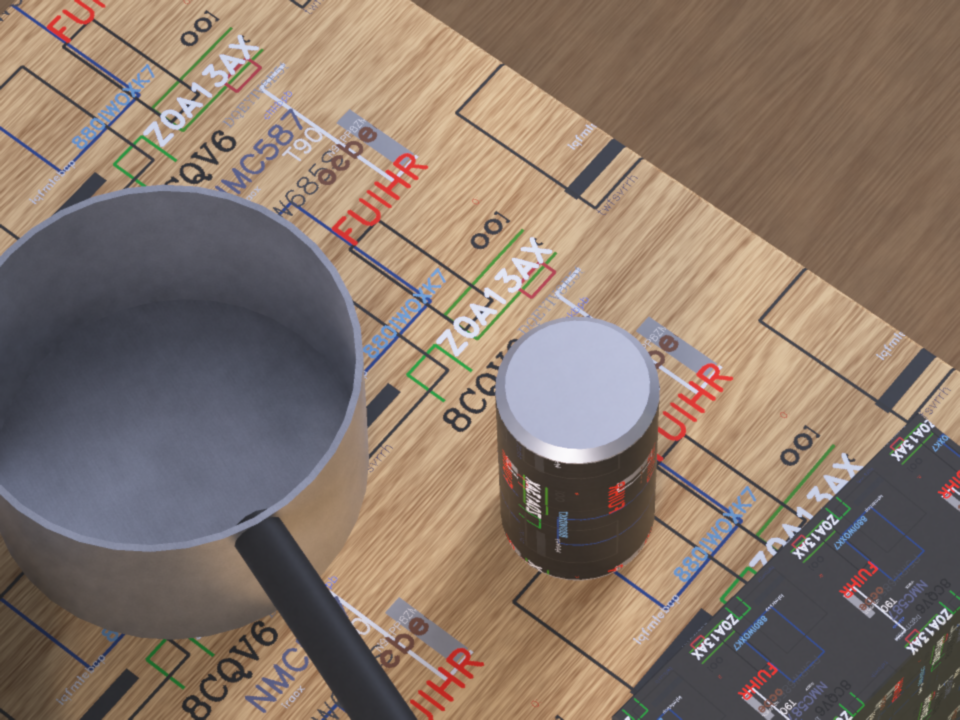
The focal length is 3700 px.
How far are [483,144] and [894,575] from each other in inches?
16.33

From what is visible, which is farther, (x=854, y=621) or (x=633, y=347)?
(x=633, y=347)

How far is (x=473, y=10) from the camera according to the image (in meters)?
2.789

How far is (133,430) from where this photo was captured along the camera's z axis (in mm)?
1608

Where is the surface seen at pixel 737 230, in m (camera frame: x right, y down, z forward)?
(0.115, -0.058, 1.651)

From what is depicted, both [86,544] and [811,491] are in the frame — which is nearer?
[86,544]

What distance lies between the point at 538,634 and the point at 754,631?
0.254m

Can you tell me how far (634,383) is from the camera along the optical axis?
1.480m

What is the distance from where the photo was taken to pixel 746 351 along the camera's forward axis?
1623 millimetres

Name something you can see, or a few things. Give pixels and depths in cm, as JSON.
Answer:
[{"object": "pot", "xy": [186, 424], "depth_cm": 160.8}]

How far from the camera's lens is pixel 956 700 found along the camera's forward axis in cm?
142.6

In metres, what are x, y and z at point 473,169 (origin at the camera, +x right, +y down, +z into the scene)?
(-0.003, -0.086, 1.669)

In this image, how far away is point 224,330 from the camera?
5.345 ft

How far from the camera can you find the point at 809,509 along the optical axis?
5.205 ft

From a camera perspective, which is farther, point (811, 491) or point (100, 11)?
point (100, 11)

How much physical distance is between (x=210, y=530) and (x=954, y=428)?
1.065 feet

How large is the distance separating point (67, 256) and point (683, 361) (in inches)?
10.72

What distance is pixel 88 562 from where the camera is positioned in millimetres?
1501
